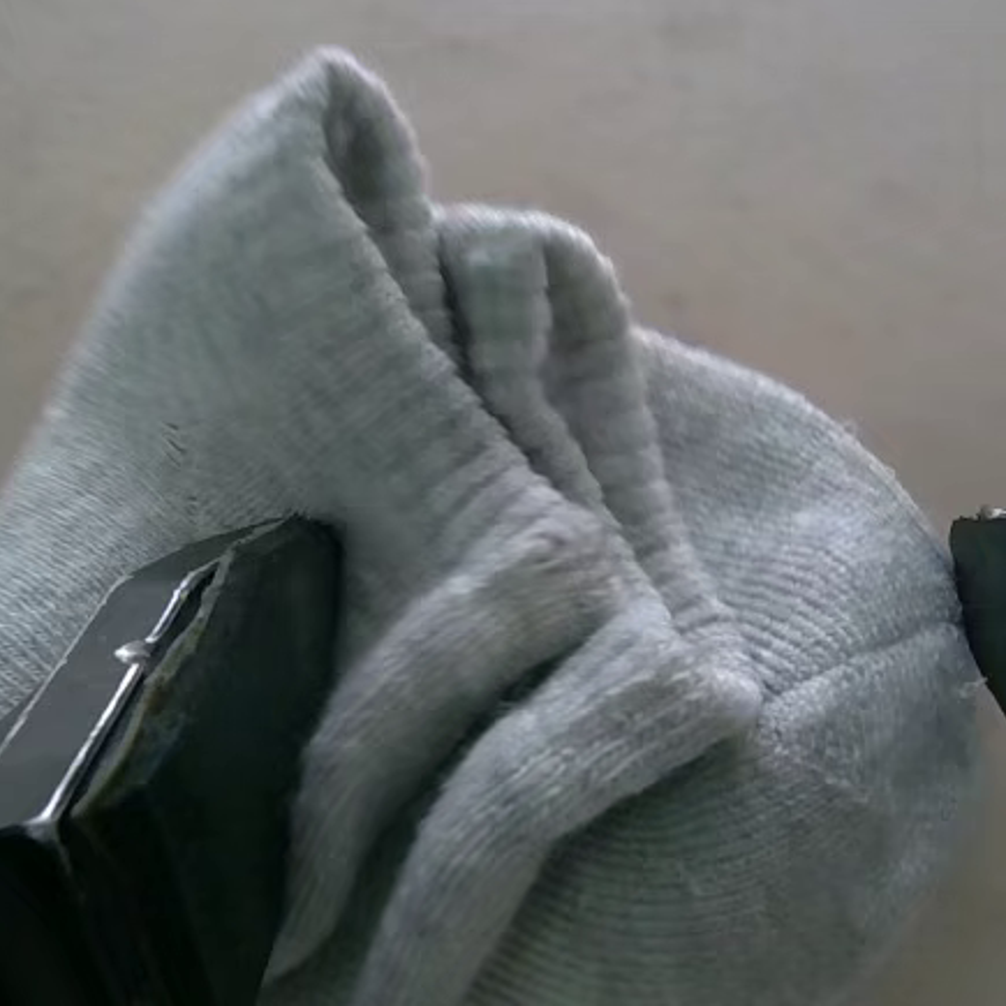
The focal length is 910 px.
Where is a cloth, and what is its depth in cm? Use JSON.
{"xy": [644, 745], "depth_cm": 7.5}
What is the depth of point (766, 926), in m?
0.083
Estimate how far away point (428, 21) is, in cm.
15.0
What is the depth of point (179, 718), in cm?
6.4
